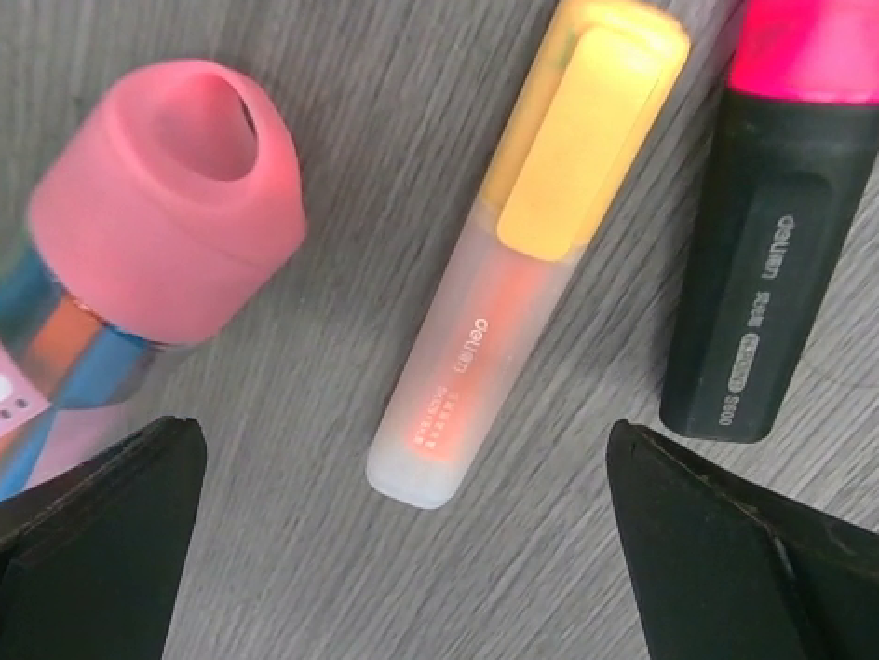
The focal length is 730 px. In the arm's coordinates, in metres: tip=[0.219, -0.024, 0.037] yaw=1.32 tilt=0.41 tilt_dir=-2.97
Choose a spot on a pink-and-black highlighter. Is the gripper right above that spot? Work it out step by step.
Pink-and-black highlighter: pixel (792, 176)
Where the gripper would land: (415, 401)
Offset right in the image: about 0.065 m
Offset up in the image: about 0.054 m
Image right, in the arm's axes = (cos(yaw), sin(yaw)) = (cos(1.32), sin(1.32)) = (0.248, 0.969)
Image up, in the arm's axes = (-sin(yaw), cos(yaw)) = (-0.969, 0.248)
Move = offset right * image right + offset up * image up = 0.065 * (0.248, 0.969) + 0.054 * (-0.969, 0.248) = (-0.036, 0.076) m
Target = tip + move = (0.219, -0.024) + (-0.036, 0.076) = (0.183, 0.052) m
Length of the move = sqrt((-0.036)^2 + 0.076^2) = 0.084 m
Lined up (within 0.02 m)? 0.084 >= 0.02, so no
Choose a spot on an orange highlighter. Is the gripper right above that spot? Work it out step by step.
Orange highlighter: pixel (531, 267)
Where the gripper would land: (415, 401)
Offset right in the image: about 0.022 m
Offset up in the image: about 0.035 m
Image right, in the arm's axes = (cos(yaw), sin(yaw)) = (cos(1.32), sin(1.32)) = (0.248, 0.969)
Image up, in the arm's axes = (-sin(yaw), cos(yaw)) = (-0.969, 0.248)
Move = offset right * image right + offset up * image up = 0.022 * (0.248, 0.969) + 0.035 * (-0.969, 0.248) = (-0.028, 0.030) m
Target = tip + move = (0.219, -0.024) + (-0.028, 0.030) = (0.191, 0.006) m
Length of the move = sqrt((-0.028)^2 + 0.030^2) = 0.041 m
Lined up (within 0.02 m)? 0.041 >= 0.02, so no
